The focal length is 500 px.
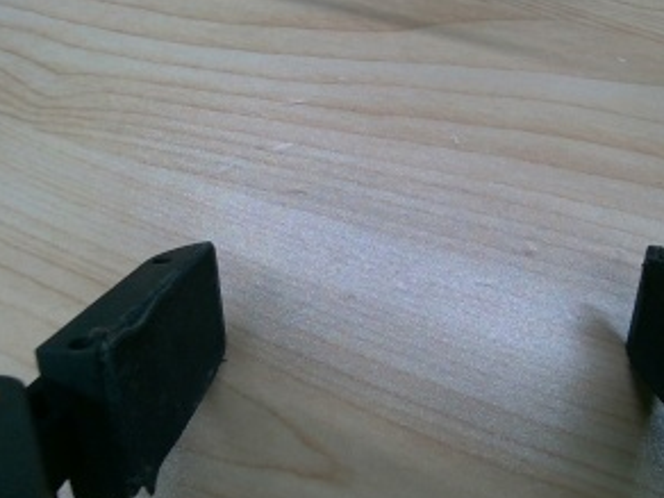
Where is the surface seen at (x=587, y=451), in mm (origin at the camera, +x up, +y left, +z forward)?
(-38, -47, 86)

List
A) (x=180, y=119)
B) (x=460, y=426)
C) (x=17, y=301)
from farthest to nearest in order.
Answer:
1. (x=180, y=119)
2. (x=17, y=301)
3. (x=460, y=426)

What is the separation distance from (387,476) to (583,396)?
0.041 meters

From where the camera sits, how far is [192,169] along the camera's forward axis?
4.89 inches

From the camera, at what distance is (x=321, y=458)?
91 millimetres

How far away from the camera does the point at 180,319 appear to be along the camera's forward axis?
78mm

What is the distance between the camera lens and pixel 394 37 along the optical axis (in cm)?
14.0

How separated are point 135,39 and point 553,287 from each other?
0.431ft

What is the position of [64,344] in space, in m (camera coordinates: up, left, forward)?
(-0.011, 0.032, 0.062)

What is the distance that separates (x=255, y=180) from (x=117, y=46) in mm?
64

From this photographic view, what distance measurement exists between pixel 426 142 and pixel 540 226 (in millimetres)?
35

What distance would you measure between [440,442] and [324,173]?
0.066 meters

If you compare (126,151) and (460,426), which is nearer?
(460,426)

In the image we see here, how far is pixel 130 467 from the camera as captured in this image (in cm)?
6.5

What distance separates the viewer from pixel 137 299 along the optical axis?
7.2 cm

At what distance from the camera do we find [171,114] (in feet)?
0.435

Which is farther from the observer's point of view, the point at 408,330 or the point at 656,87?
the point at 656,87

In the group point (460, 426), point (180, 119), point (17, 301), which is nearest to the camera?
point (460, 426)

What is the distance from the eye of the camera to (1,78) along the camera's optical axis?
0.472ft

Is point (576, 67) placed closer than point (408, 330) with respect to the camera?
No

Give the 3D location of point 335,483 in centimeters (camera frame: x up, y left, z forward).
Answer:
(-4.2, -0.1, 8.9)

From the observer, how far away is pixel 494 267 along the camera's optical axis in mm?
105

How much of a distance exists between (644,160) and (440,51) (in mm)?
61
